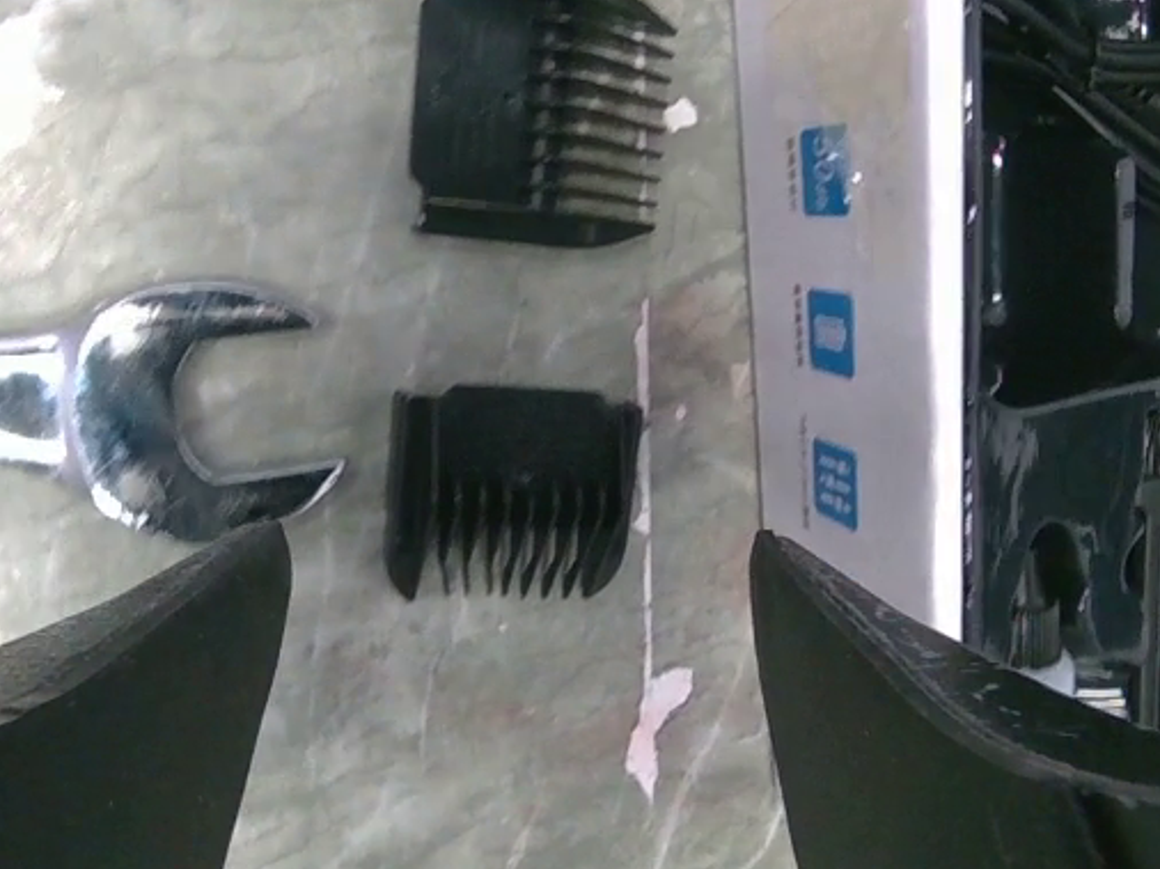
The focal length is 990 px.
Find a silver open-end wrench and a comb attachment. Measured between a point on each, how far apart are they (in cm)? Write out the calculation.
Silver open-end wrench: at (49, 404), depth: about 16.6 cm
Comb attachment: at (507, 503), depth: about 19.2 cm
Offset across the image: about 7.8 cm
Depth offset = 19.2 - 16.6 = 2.6 cm
Total distance = sqrt(offset across the image^2 + depth offset^2) = sqrt(7.8^2 + 2.6^2) = 8.2 cm
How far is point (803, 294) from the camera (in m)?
0.190
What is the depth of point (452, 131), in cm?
17.6
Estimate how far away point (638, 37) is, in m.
0.187
